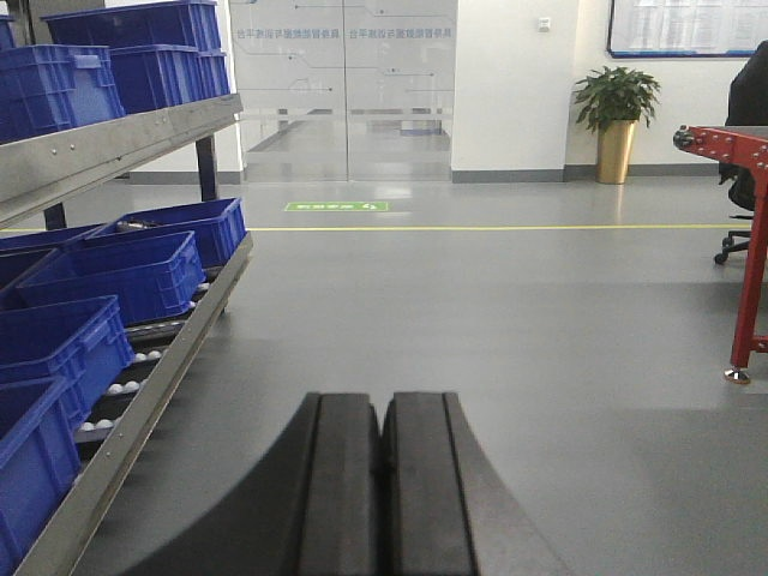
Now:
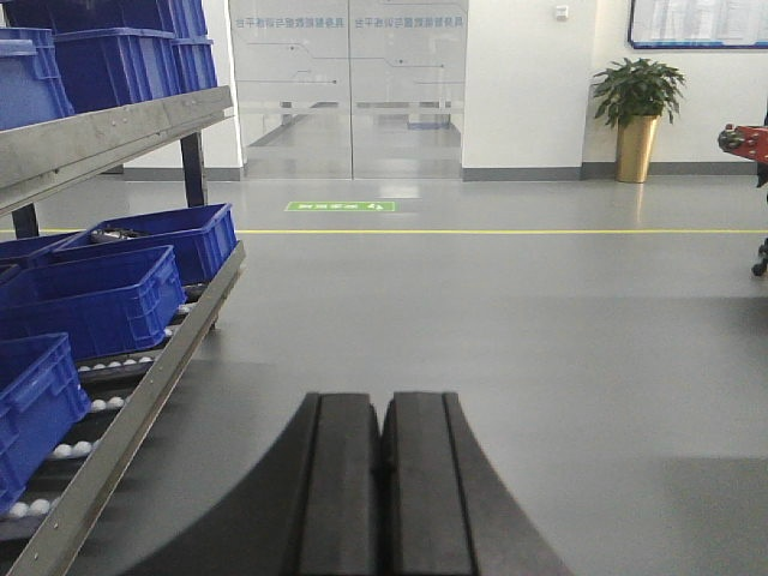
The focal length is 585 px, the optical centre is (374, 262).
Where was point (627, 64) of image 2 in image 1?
[606, 72]
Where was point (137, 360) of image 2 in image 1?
[169, 323]
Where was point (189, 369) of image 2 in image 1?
[205, 343]
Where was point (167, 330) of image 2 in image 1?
[191, 302]
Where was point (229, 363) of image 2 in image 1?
[240, 340]
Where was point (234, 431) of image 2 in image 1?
[248, 393]
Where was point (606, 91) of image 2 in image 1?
[586, 98]
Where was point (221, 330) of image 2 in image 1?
[231, 313]
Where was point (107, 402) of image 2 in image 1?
[147, 355]
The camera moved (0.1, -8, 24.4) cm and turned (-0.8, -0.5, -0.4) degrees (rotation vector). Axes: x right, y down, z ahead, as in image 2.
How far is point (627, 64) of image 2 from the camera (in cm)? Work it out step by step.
Same point in image 1: (606, 72)
Lens distortion: small
With the camera's turn undone = (606, 72) rotated by (0.8, 0.5, 0.4) degrees = (614, 64)
Disparity in x = 614 - 627 = -13 px
Pixels from centre = 614 - 374 = 240 px
Depth = (focal length × move right - pixels from centre × move ahead) / disparity = (585 × 0.1 - 240 × 24.4) / (-13) = (58.5 - 5856) / (-13) = -5797.5 / (-13) = 446.0 cm
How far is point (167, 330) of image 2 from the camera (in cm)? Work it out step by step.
Same point in image 1: (191, 302)
Lens distortion: small
With the camera's turn undone = (191, 302) rotated by (0.8, 0.5, 0.4) degrees = (196, 292)
Disparity in y = 292 - 330 = -38 px
Pixels from centre = 292 - 262 = 30 px
Depth = (focal length × move down - pixels from centre × move ahead) / disparity = (585 × (-8) - 30 × 24.4) / (-38) = (-4680 - 732) / (-38) = -5412 / (-38) = 142.4 cm
